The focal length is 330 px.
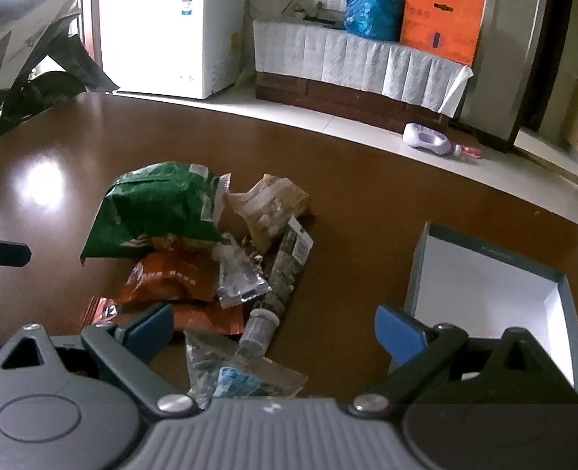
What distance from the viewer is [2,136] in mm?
454

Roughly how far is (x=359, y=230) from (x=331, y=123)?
1.525 m

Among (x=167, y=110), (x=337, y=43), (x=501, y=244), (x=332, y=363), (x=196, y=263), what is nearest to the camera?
(x=332, y=363)

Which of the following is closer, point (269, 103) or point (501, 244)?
point (501, 244)

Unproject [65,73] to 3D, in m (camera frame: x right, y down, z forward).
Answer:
(-0.881, -0.637, 0.981)

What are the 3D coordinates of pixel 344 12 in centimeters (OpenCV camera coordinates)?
(37.2, -140.2, 174.9)

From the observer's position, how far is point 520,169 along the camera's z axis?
5.489 ft

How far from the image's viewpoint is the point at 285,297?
24.5 centimetres

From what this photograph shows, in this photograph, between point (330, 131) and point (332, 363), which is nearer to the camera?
point (332, 363)

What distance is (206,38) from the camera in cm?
159.1

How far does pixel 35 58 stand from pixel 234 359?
3.721ft

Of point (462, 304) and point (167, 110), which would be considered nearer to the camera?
point (462, 304)

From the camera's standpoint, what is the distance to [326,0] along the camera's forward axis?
1.729 m

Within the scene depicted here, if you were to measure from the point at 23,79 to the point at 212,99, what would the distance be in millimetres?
1251

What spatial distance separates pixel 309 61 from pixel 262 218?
1658mm

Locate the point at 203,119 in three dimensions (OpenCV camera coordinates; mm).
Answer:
(-138, -187, 507)

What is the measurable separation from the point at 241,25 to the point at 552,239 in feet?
7.132

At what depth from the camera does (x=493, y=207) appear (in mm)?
395

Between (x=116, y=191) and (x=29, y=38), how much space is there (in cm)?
92.8

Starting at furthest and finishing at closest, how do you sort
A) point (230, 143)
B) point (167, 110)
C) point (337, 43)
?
1. point (337, 43)
2. point (167, 110)
3. point (230, 143)

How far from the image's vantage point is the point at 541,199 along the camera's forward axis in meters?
1.437

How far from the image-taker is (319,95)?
177.0 cm

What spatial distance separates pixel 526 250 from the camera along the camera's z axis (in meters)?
0.334
